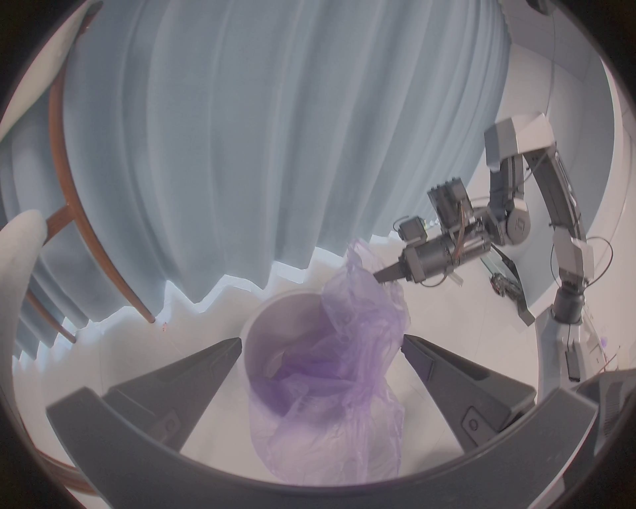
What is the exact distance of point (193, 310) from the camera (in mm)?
442

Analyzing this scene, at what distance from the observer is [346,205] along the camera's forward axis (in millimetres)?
607

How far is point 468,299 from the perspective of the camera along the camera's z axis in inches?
30.30

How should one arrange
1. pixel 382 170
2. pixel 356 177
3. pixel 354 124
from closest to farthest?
pixel 354 124
pixel 356 177
pixel 382 170

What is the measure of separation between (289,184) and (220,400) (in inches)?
23.06

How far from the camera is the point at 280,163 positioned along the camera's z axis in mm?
406

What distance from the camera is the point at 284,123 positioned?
0.344 meters

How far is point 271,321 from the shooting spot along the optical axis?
305mm

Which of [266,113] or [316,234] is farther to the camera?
[316,234]

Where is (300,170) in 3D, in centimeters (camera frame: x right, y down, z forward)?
(-4.8, -22.5, 42.9)

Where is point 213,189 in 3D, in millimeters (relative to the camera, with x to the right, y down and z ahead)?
(-253, -159, 363)

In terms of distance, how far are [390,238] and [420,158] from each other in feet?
1.706

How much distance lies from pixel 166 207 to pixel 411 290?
0.912 meters

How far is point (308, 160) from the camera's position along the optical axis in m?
0.411

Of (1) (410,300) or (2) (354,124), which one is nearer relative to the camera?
(2) (354,124)

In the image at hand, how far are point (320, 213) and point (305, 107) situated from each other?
0.941 feet

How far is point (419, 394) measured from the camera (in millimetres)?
385

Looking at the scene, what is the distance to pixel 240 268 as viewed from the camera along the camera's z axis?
0.516 meters

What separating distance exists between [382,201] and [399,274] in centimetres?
58.8

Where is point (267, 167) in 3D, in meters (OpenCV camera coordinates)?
(-0.102, -0.174, 0.312)

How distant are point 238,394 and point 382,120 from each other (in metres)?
0.848

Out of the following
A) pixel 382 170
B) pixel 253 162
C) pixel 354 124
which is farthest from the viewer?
pixel 382 170

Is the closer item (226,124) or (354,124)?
(226,124)
